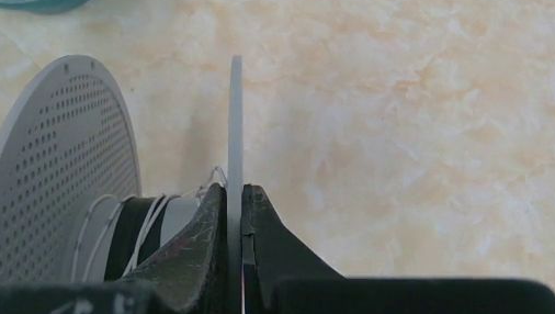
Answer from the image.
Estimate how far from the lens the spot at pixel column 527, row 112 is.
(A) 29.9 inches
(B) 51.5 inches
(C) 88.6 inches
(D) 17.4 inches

(D)

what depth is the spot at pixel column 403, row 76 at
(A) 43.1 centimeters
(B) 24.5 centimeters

(A)

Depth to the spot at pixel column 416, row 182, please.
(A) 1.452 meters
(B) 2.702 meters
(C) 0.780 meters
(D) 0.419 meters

(D)

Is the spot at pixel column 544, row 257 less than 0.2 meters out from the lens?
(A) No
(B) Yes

(A)

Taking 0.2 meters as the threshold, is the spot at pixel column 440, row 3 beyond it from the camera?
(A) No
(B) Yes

(B)

